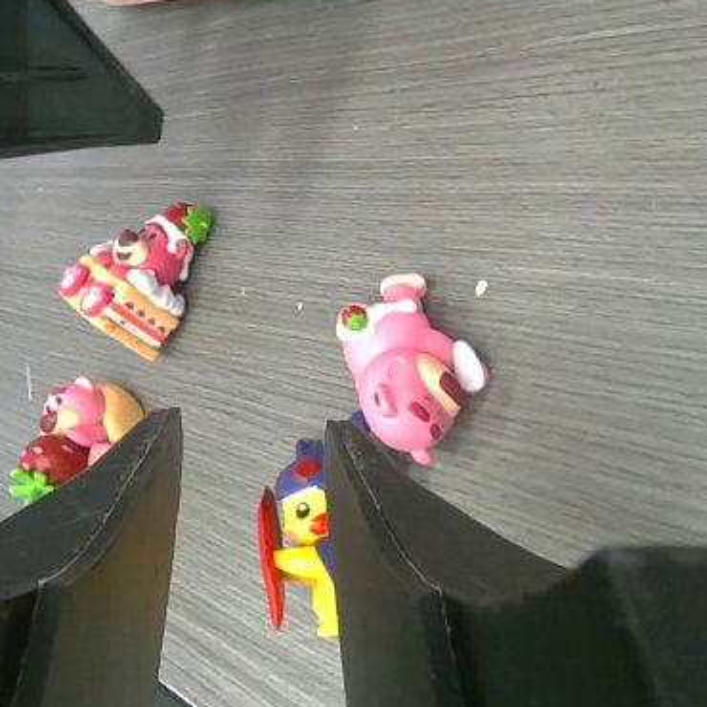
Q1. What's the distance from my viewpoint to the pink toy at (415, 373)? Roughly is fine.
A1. 24 centimetres

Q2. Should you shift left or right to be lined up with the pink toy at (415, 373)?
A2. Right

